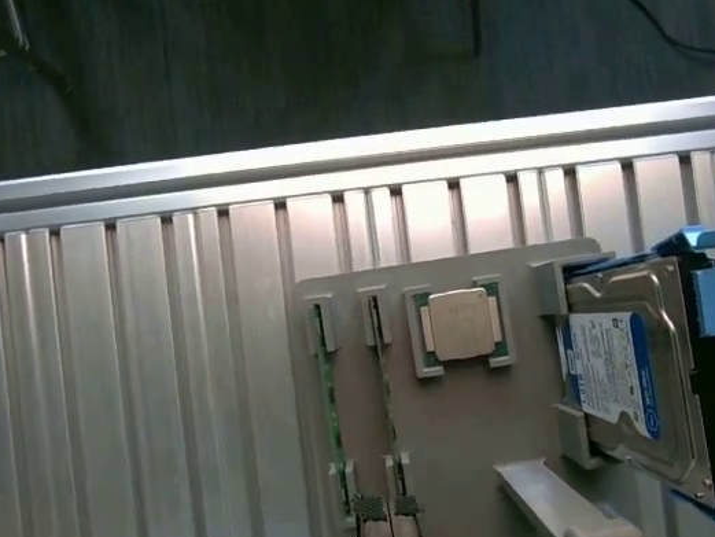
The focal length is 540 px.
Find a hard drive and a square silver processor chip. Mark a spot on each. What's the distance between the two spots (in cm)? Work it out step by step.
Hard drive: pixel (652, 346), depth ~ 23.5 cm
Square silver processor chip: pixel (460, 319), depth ~ 34.5 cm
Offset in the image plane ~ 6.5 cm
Depth offset = 34.5 - 23.5 = 11.0 cm
Distance = sqrt(offset in the image plane**2 + depth offset**2) = sqrt(6.5**2 + 11.0**2) = 12.8 cm
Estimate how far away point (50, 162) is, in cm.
122.8
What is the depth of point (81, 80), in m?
1.240
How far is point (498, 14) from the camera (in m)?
1.248
